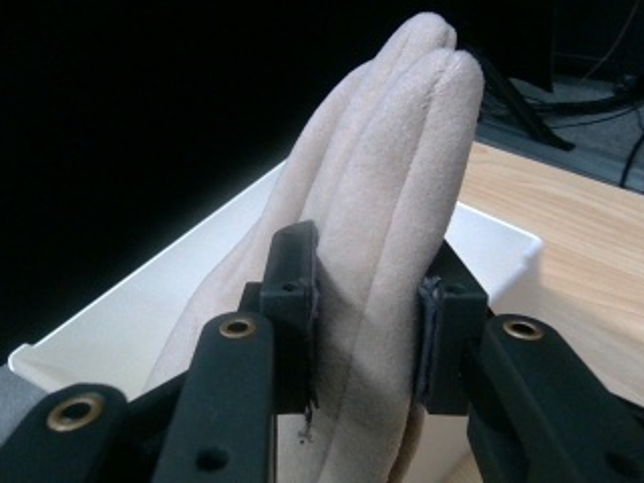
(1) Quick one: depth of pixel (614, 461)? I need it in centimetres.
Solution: 4.8 cm.
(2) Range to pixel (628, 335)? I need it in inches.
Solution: 12.7 in.
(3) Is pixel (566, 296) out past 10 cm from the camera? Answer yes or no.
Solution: Yes.
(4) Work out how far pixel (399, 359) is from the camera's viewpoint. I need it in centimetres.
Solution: 8.2 cm.
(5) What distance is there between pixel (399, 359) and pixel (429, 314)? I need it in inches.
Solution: 0.4 in.
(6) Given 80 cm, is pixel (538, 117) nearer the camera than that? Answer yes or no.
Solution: No.
